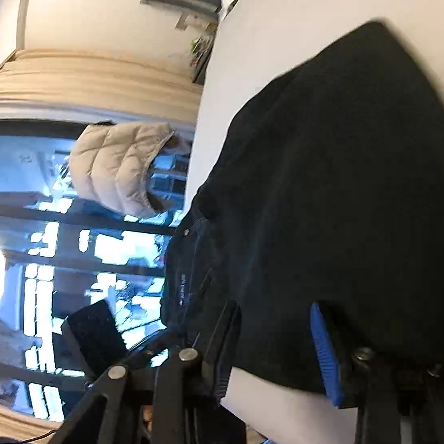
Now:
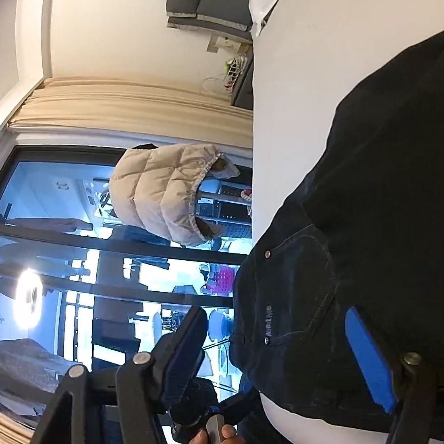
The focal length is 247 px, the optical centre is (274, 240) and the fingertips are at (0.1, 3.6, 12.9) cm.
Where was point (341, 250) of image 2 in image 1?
[217, 235]
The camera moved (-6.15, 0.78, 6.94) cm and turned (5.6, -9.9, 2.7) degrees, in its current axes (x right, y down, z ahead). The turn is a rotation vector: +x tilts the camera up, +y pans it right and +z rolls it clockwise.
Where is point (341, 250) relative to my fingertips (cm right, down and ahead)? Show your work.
In image 1: (217, 235)
Lens distortion: small
Corrected for the turn = (217, 235) rotated by (-5.6, 9.9, -2.7) degrees = (261, 261)
Shift in x = 261 - 341 = -80 px
Pixels from centre = 261 - 274 = -13 px
Depth = (focal length * move right - pixels from centre * move ahead) / shift = (247 * (-6.15) - (-13) * 6.94) / (-80) = (-1519.05 - (-90.22)) / (-80) = -1428.83 / (-80) = 17.9 cm
Right of the camera: about 5.0 cm
Down from the camera: about 0.8 cm
From the fingertips = (right, down, depth) - fingertips = (5.0, 0.8, 17.9) - (0.1, 3.6, 12.9) = (4.9, -2.8, 5.0) cm
Between the fingers? no
